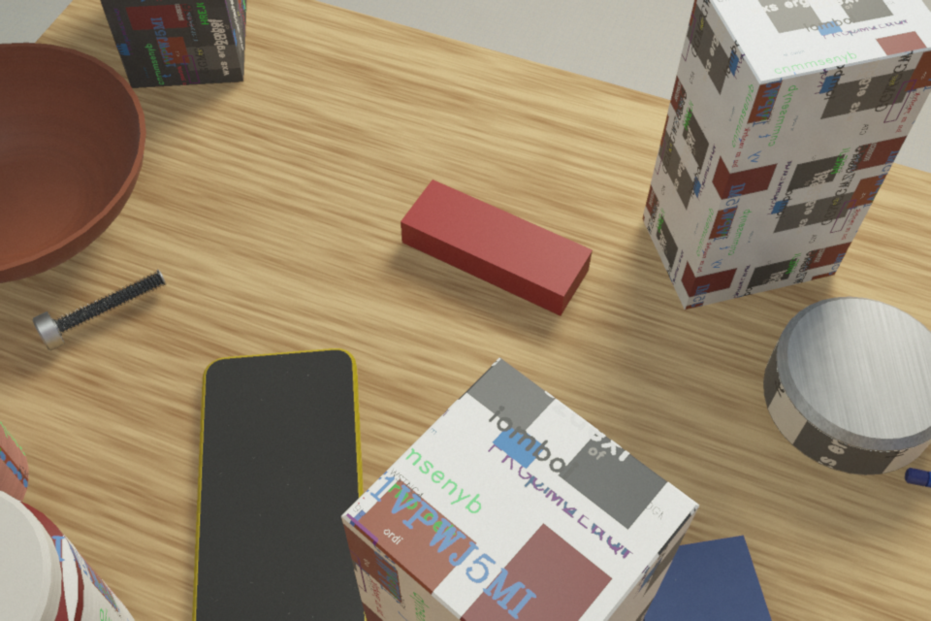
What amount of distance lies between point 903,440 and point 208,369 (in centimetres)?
33.4

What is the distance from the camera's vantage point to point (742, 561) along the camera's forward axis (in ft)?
1.560

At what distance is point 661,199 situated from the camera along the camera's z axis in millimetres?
552

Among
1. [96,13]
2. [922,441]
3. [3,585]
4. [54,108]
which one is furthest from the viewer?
[96,13]

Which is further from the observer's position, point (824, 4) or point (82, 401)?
point (82, 401)

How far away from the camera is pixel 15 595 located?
1.142ft

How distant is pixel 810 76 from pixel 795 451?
188 millimetres

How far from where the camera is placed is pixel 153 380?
530mm

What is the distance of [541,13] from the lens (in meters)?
1.897

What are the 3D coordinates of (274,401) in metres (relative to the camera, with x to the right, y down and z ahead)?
(-0.094, 0.045, 0.515)

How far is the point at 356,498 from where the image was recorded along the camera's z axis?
0.487m

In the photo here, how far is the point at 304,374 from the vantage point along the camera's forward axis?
1.718ft

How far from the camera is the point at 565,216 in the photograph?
1.937 ft

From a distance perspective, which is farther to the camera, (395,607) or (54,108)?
(54,108)

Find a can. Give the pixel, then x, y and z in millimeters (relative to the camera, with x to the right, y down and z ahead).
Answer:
(852, 385), at (182, 35, 492)

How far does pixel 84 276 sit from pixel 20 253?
3.8 cm

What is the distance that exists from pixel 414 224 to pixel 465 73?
13.8 cm

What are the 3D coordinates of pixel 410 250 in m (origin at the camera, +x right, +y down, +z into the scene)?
(-0.030, -0.033, 0.577)
